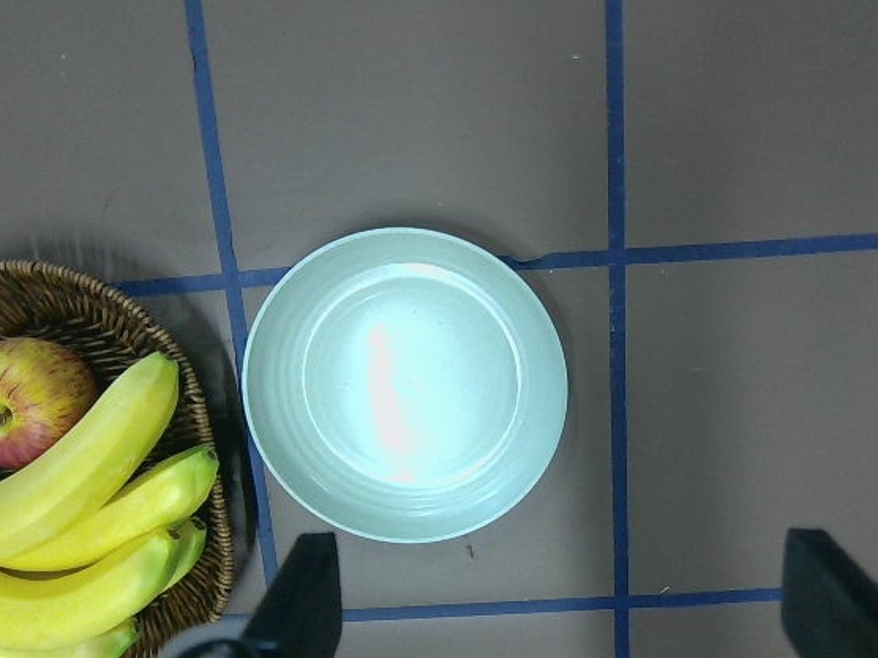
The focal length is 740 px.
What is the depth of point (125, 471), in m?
0.42
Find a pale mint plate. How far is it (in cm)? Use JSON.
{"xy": [405, 376], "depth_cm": 47.2}
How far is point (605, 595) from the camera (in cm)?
51.4
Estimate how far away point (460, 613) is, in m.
0.52
